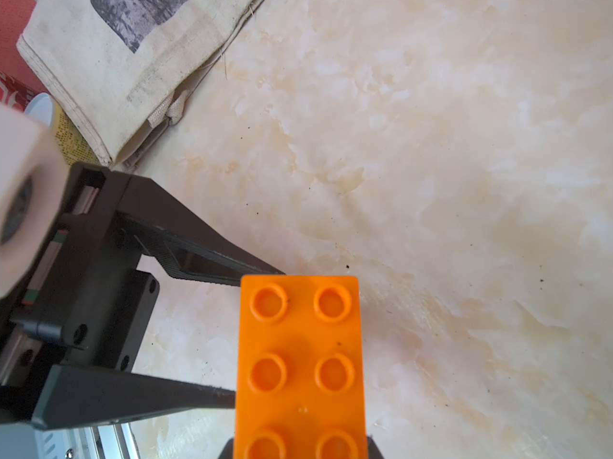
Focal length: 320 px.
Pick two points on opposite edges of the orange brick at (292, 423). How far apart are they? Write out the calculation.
True size ≈ 3.0 cm
Edges: (236, 423), (364, 423)
Size in pixels = 364 - 236 = 128 px
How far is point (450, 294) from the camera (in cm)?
19.1
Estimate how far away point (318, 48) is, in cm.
26.6
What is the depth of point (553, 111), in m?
0.185
